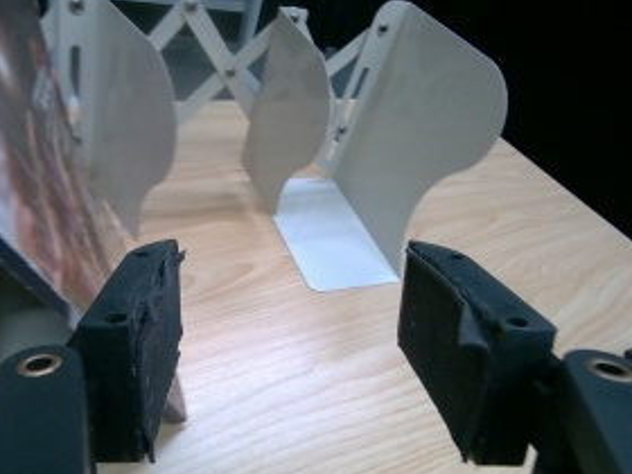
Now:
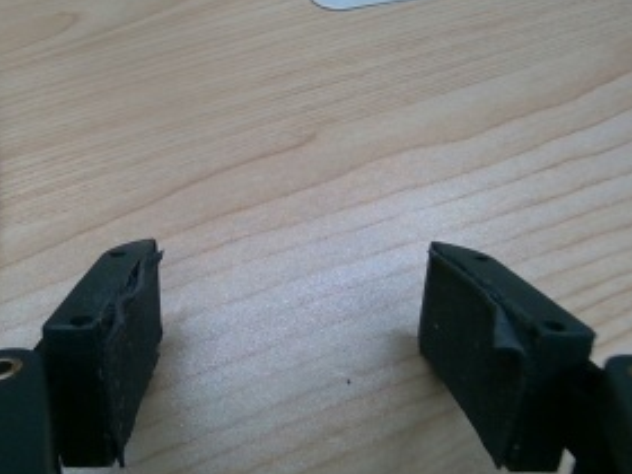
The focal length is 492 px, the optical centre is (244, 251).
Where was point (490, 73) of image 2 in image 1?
[387, 339]
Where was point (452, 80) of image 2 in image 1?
[370, 341]
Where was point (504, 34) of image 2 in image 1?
[394, 315]
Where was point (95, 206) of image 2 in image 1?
[224, 397]
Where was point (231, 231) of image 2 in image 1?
[282, 415]
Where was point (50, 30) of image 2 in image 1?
[181, 287]
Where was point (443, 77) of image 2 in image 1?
[367, 339]
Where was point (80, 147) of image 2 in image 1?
[211, 364]
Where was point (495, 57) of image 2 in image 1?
[389, 329]
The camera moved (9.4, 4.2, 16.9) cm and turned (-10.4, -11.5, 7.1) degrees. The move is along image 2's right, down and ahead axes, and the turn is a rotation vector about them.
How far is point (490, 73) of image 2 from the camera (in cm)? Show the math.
Match in image 1: (387, 339)
Lens distortion: small
Without the rotation = (387, 339) rotated by (10.4, 11.5, -7.1) degrees = (505, 226)
Disparity in y = 226 - 73 = 153 px
Pixels from centre = 226 - 251 = -25 px
Depth = (focal length * move down - pixels from centre * move ahead) / disparity = (492 * 4.2 - (-25) * 16.9) / 153 = (2066.4 - (-422.5)) / 153 = 2488.9 / 153 = 16.3 cm
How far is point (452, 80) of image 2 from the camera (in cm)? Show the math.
Match in image 1: (370, 341)
Lens distortion: small
Without the rotation = (370, 341) rotated by (10.4, 11.5, -7.1) degrees = (485, 230)
Disparity in y = 230 - 80 = 150 px
Pixels from centre = 230 - 251 = -21 px
Depth = (focal length * move down - pixels from centre * move ahead) / disparity = (492 * 4.2 - (-21) * 16.9) / 150 = (2066.4 - (-354.9)) / 150 = 2421.3 / 150 = 16.1 cm
